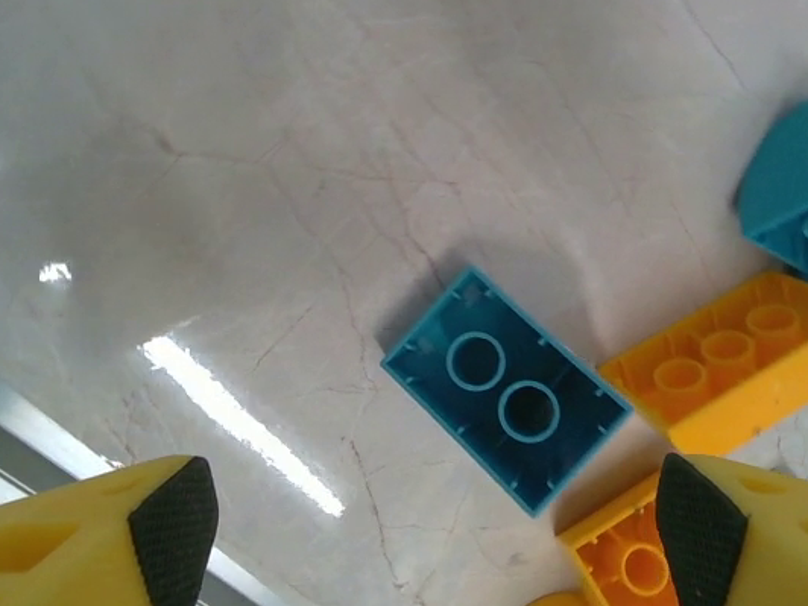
What's the biggest dimension of the blue brick near <523, 404>?
(1) 23 millimeters (2) 47 millimeters

2

Checking: how far is the blue brick near <523, 404> from my camera right now?
(1) 82 millimeters (2) 134 millimeters

2

The blue brick near <523, 404> less wide than 10 millimeters?
(1) No (2) Yes

1

